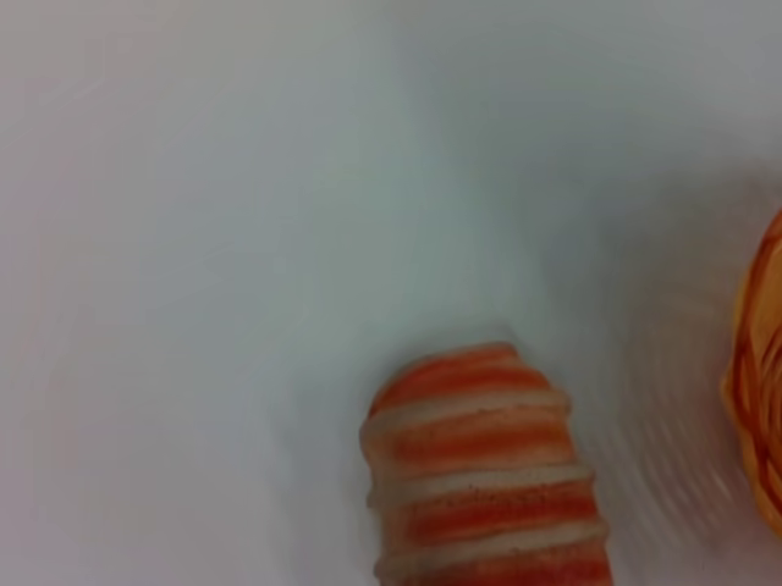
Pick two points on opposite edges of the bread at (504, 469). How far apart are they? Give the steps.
Actual size: about 5.7 cm
Edges: (371, 485), (581, 461)
Size in the image = sqrt((581 - 371)^2 + (485 - 461)^2) = 211 px
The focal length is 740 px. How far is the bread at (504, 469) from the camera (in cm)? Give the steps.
Distance from the camera = focal length * actual size / size in the image = 740 * 5.7 / 211 = 20.0 cm
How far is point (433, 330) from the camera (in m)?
0.239
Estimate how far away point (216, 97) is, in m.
0.260
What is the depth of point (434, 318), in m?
0.241
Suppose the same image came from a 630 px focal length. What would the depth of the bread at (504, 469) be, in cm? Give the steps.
Distance from the camera = focal length * actual size / size in the image = 630 * 5.7 / 211 = 17.0 cm
